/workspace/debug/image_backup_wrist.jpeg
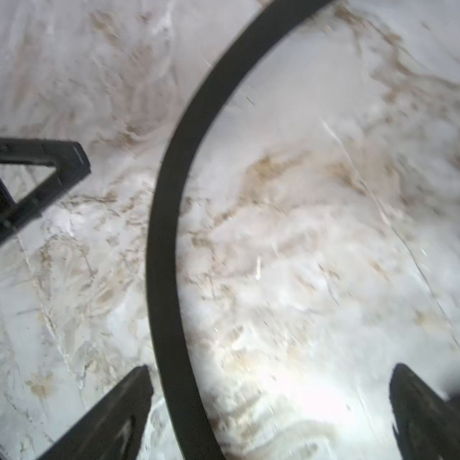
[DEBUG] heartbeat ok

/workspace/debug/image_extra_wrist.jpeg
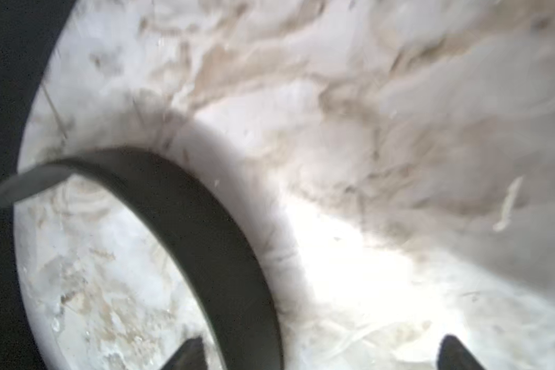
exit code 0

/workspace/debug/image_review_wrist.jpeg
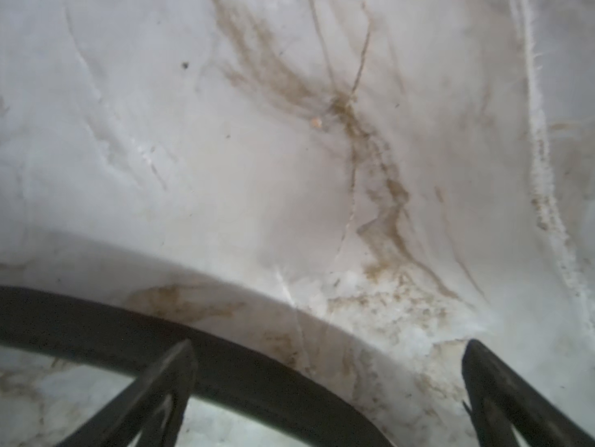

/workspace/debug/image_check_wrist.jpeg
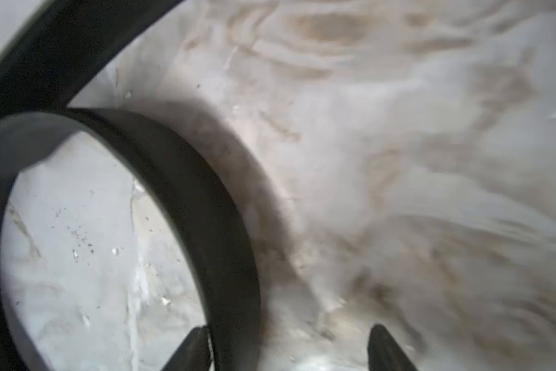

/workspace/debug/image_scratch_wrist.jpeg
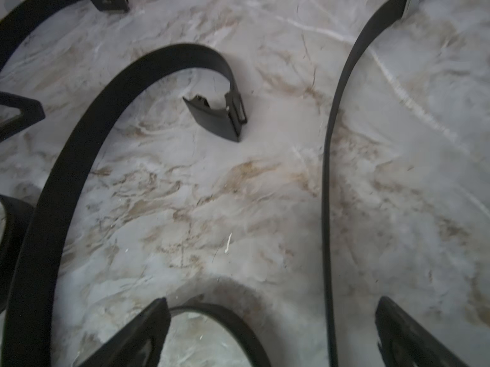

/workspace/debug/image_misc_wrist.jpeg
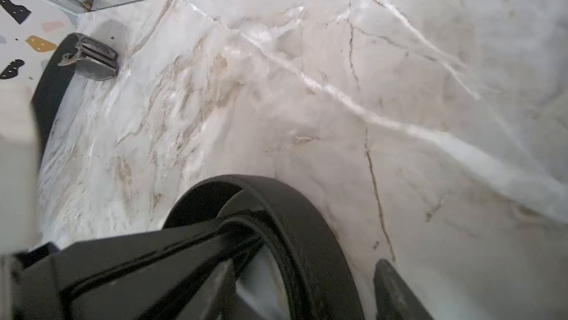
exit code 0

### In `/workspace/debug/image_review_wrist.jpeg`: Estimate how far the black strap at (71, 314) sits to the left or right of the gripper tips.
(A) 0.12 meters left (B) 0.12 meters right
A

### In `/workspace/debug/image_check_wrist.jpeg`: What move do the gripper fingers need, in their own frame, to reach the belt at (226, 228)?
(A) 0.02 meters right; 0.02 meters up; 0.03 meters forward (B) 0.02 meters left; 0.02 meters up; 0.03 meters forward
B

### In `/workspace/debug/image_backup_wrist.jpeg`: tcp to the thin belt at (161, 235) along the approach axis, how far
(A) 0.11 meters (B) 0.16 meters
B

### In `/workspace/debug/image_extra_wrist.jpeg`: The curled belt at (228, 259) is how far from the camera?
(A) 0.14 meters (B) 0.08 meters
A

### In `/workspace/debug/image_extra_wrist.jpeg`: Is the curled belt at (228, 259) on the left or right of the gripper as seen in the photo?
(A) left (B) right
A

